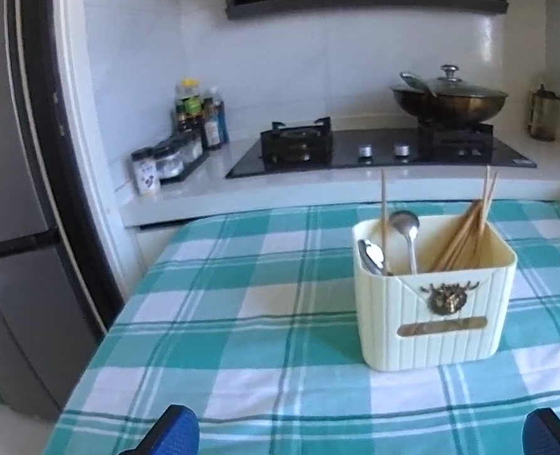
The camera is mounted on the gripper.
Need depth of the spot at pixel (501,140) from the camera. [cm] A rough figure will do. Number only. 104
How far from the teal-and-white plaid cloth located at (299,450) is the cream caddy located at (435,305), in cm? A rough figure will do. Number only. 19
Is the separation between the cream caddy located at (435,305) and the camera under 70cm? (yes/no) Yes.
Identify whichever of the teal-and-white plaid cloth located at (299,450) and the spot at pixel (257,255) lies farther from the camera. spot at pixel (257,255)
